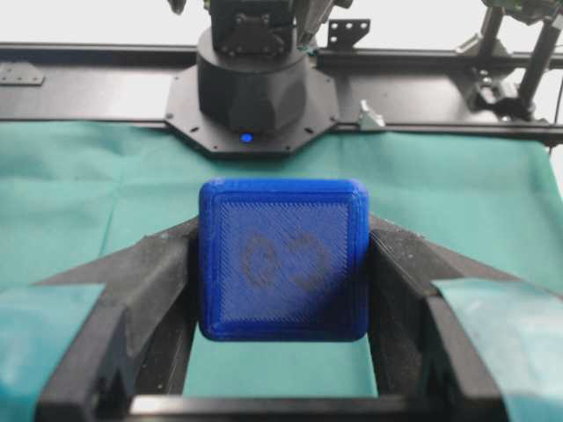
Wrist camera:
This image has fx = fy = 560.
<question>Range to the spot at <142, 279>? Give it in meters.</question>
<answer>Close to 0.107 m.</answer>
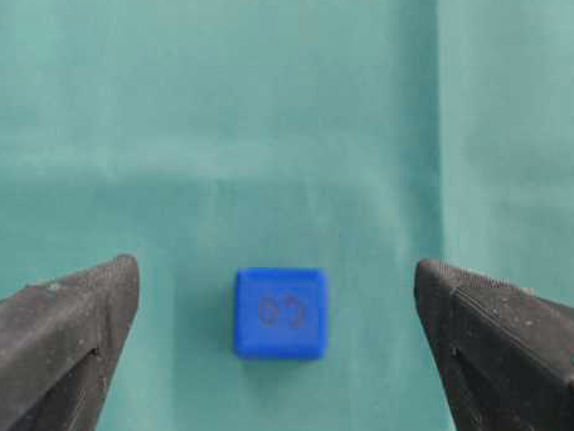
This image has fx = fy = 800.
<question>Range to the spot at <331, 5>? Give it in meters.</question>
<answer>Close to 0.418 m.</answer>
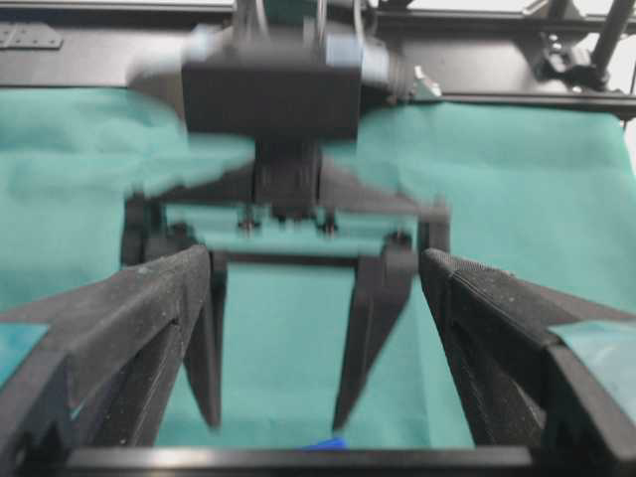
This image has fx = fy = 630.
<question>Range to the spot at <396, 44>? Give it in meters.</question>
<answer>Close to 0.735 m.</answer>
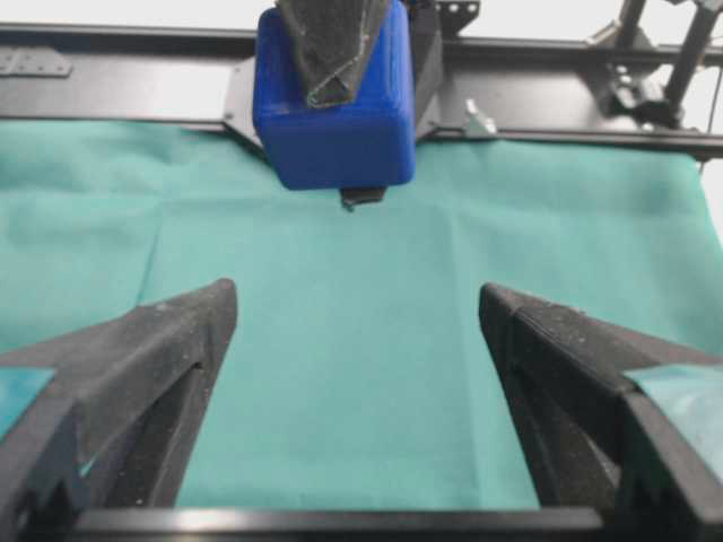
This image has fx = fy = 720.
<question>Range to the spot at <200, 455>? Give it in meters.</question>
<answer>Close to 0.456 m.</answer>
